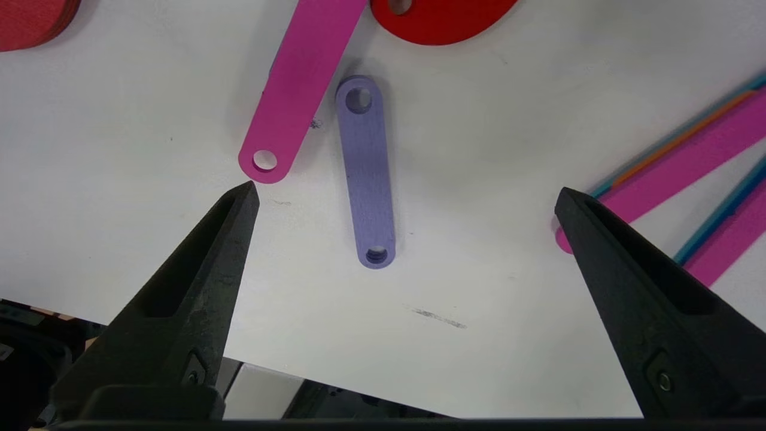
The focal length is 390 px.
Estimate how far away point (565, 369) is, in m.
0.24
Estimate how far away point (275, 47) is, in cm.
14.1
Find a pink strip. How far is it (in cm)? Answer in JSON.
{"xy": [300, 89], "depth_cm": 13.7}
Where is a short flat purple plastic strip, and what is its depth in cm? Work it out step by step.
Location: (367, 173)
Edge pixels: (345, 174), (389, 170)
Apparent size = √((389 − 345)² + (174 − 170)²) = 44 px
Actual size ≈ 1.8 cm
Depth = focal length × actual size / apparent size = 390 × 1.8 / 44 = 16.0 cm
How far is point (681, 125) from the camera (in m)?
0.17
